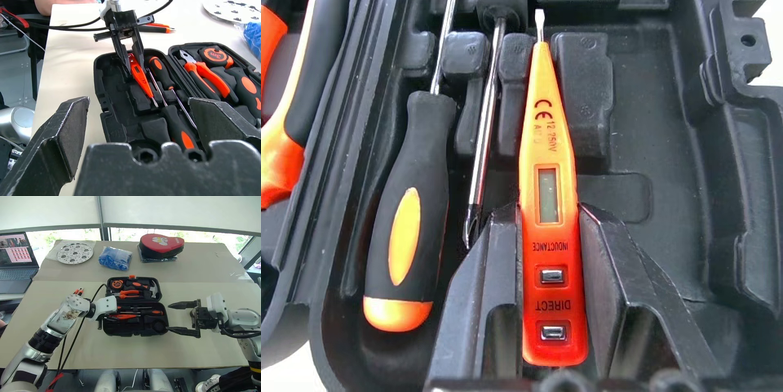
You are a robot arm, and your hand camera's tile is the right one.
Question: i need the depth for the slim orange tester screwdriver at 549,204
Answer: 9.1 centimeters

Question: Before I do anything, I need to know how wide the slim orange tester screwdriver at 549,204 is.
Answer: 1.6 centimeters

